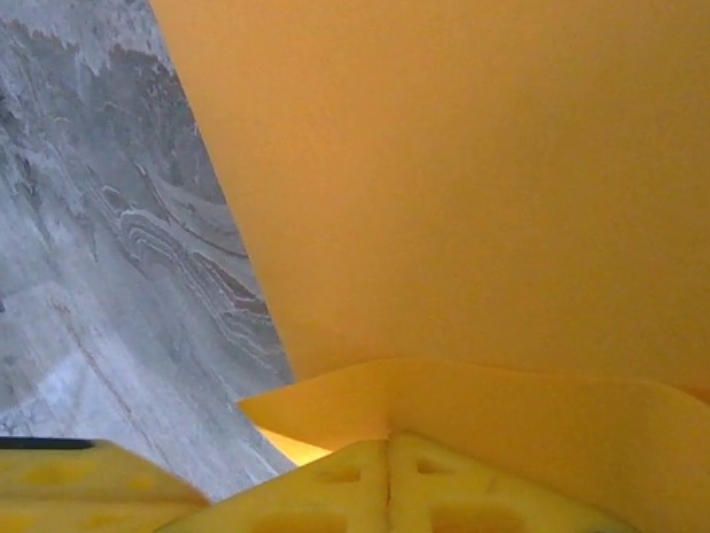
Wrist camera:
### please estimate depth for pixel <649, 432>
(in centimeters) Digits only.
5.8

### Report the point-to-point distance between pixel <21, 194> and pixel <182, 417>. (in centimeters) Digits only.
11.8

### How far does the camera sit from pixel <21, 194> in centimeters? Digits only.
23.9

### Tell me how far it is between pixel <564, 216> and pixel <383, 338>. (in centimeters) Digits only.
3.7

